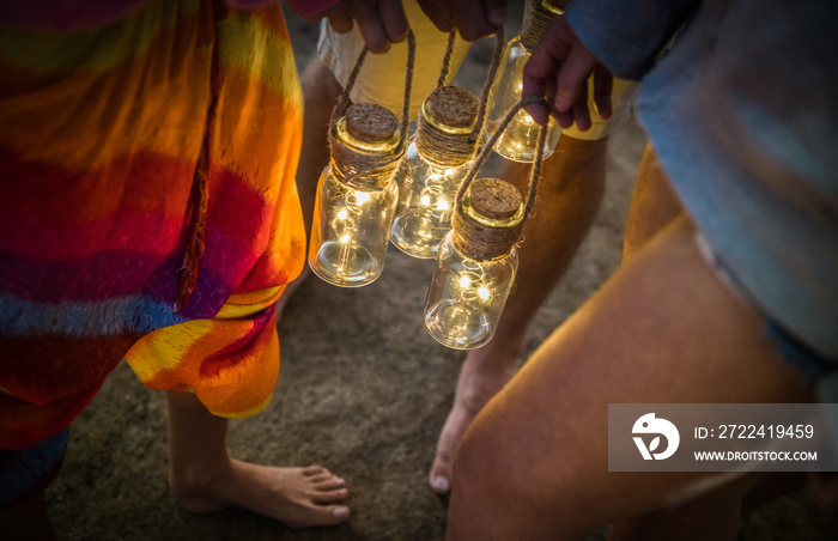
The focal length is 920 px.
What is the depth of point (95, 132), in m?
0.54
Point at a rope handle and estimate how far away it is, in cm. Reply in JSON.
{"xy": [491, 146], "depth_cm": 62.3}
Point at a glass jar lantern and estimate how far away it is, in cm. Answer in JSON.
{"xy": [356, 196], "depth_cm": 73.4}
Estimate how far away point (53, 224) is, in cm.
53.4
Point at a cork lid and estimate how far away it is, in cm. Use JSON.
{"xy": [370, 122], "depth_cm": 62.0}
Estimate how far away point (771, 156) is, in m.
0.49
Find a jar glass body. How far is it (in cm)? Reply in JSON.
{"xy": [522, 121], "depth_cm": 77.9}
